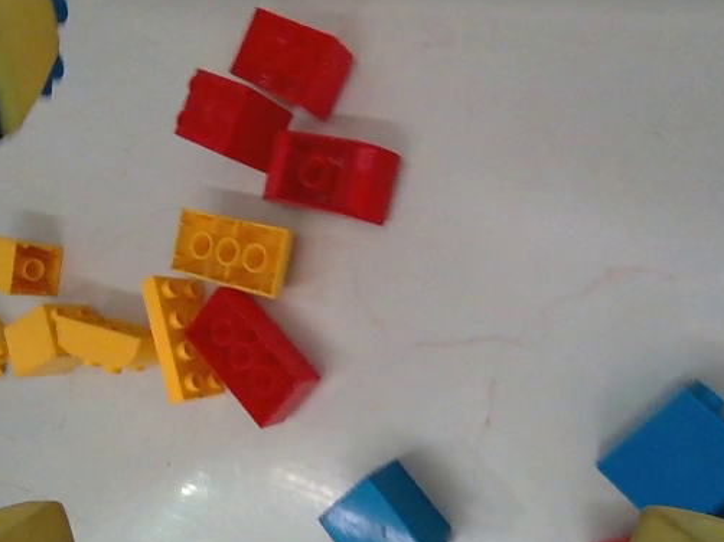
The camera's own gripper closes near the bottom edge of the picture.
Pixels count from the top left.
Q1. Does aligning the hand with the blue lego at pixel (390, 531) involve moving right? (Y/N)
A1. Y

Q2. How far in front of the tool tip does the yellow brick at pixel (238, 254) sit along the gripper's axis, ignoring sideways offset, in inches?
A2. Approx. 7.2 in.

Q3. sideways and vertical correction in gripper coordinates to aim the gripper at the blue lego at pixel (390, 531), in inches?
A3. 0.6 in to the right, 3.9 in down.

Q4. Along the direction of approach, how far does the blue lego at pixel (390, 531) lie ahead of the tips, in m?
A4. Approx. 0.094 m.

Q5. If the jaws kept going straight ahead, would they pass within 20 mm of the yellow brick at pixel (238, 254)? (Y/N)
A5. N

